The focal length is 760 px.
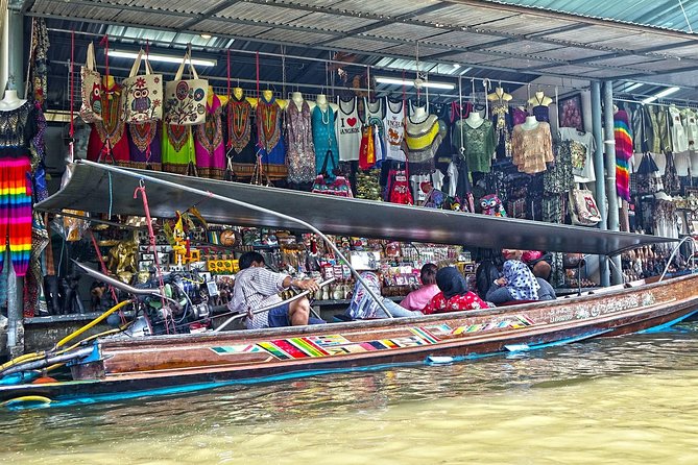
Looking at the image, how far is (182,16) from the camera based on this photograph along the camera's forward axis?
25.4ft

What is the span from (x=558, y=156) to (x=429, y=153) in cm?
221

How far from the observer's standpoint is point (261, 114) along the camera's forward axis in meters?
9.62

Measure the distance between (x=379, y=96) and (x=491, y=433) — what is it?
7.93m

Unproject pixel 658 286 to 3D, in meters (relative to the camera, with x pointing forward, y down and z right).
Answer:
(8.99, 0.63, 3.66)

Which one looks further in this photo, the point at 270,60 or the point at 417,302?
the point at 270,60

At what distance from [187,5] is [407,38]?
2.71 metres

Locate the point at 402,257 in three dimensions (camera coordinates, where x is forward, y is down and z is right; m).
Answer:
(10.61, 0.34, 0.74)

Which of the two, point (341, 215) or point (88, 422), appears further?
point (341, 215)

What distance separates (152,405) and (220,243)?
12.9 feet

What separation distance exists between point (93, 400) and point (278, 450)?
2.24 metres

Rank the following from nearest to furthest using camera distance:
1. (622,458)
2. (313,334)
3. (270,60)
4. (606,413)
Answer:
(622,458)
(606,413)
(313,334)
(270,60)

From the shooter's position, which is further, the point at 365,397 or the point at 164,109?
the point at 164,109

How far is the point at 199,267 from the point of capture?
9.04 metres

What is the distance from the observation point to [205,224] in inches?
273

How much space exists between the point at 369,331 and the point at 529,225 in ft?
7.44

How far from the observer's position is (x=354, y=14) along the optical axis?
7840 millimetres

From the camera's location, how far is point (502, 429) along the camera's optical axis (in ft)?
14.0

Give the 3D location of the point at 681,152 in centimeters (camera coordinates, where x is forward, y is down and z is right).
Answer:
(1304, -137, 570)

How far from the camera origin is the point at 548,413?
4645 mm

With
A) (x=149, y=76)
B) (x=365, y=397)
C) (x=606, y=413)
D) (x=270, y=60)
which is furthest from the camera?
(x=270, y=60)

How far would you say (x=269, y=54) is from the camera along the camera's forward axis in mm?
9344

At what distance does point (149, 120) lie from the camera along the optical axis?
8750 millimetres
